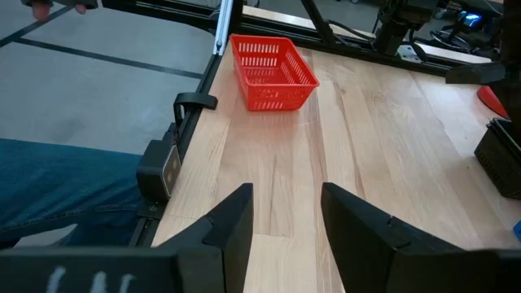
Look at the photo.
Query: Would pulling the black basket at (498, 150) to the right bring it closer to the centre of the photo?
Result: no
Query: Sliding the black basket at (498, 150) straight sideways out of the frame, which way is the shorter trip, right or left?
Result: right
